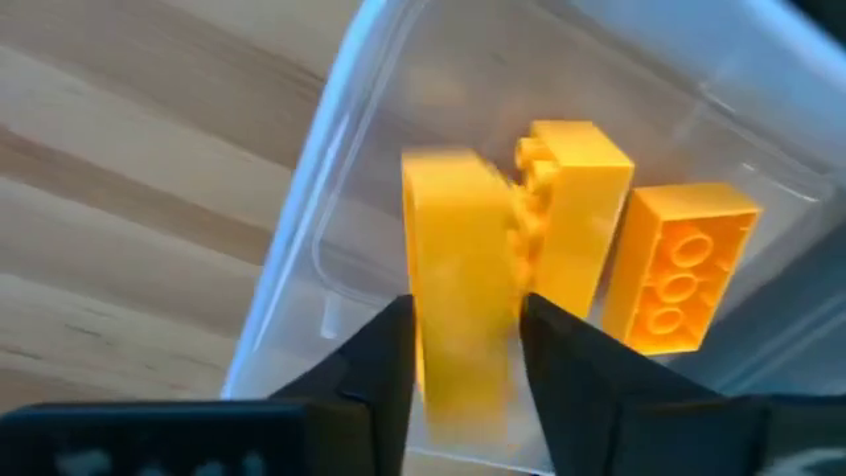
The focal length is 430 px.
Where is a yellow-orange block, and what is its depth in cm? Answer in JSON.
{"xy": [689, 224], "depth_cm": 13.3}
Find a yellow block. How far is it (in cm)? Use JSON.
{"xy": [471, 323], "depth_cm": 10.4}
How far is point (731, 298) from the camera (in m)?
0.189
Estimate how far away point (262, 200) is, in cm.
14.8
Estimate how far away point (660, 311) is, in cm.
15.1
